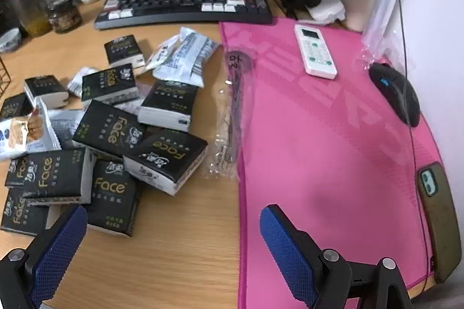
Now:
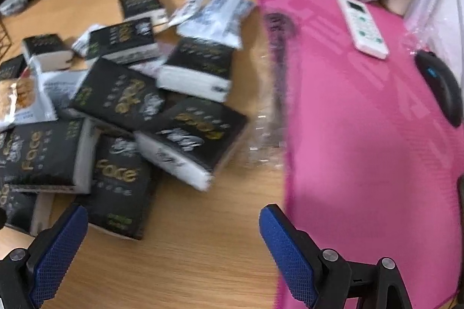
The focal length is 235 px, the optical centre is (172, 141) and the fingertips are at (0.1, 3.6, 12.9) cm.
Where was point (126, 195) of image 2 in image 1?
[118, 203]
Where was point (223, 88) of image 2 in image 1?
[186, 121]
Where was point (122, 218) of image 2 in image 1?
[116, 219]
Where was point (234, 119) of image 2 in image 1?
[194, 143]
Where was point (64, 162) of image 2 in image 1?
[73, 180]
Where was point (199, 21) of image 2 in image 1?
[170, 65]
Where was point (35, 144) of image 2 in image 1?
[48, 167]
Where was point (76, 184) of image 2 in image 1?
[81, 195]
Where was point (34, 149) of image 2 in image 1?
[47, 171]
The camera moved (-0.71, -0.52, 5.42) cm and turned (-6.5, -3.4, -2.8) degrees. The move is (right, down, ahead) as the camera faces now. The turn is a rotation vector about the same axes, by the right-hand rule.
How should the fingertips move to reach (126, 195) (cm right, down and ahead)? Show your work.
Match in image 1: (118, 203)
Lens distortion: too large to triangulate
Depth ≈ 13.5 cm
Right of the camera ≈ -2.7 cm
Down from the camera ≈ 3.3 cm
Offset = (right, down, depth) - fingertips = (-2.7, 3.3, 13.5) - (0.1, 3.6, 12.9) = (-2.8, -0.3, 0.6) cm
Would the fingertips close on that exact spot? maybe
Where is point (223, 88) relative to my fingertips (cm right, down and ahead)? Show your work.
Match in image 1: (186, 121)
Lens distortion: small
Without the rotation = (186, 121) rotated by (6.5, 3.4, 2.8) degrees = (202, 95)
Parallax in x = 202 - 223 = -21 px
Pixels from centre = 202 - 172 = 30 px
Depth = (focal length · move right - pixels from centre · move ahead) / parallax = (235 · (-0.71) - 30 · 5.42) / (-21) = (-166.85 - 162.6) / (-21) = -329.45 / (-21) = 15.7 cm
Right of the camera = (x - centre x) · depth / focal length = (223 - 172) · 15.7 / 235 = 3.4 cm
Down from the camera = (y - centre y) · depth / focal length = (88 - 141) · 15.7 / 235 = -3.5 cm
Offset = (right, down, depth) - fingertips = (3.4, -3.5, 15.7) - (0.1, 3.6, 12.9) = (3.3, -7.1, 2.8) cm
Would the fingertips close on that exact spot? no
